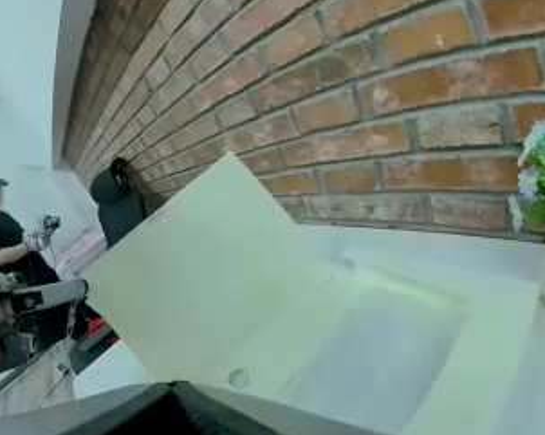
Depth of pixel (415, 185) from the viewer? A rough figure will do.
Answer:
Around 17in.
Work out which of pixel (58, 183) and pixel (101, 136) is closer to the camera.
Answer:
Closer: pixel (101, 136)
Does the gap between the lens and pixel (345, 246) exceed 30in?
Answer:
no
Depth to pixel (323, 360), please. A rough figure will do.
Answer:
Its depth is about 13in.
